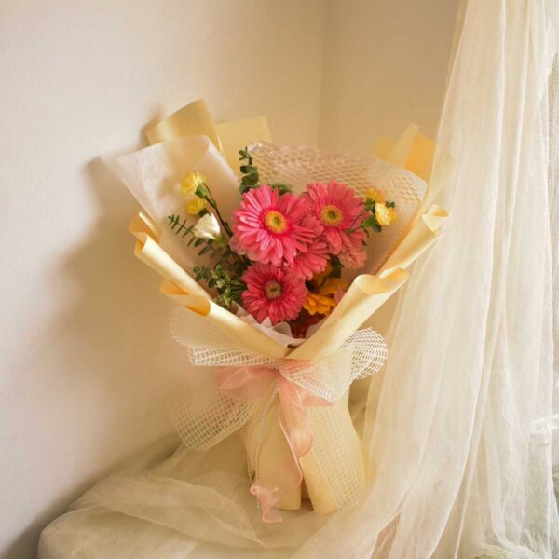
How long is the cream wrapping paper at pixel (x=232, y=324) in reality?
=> I'd say 20.7 inches.
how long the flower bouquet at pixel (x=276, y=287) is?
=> It's about 19.6 inches long.
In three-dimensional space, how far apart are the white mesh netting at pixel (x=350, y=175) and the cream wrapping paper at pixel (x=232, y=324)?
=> I'd say 10.2 inches.
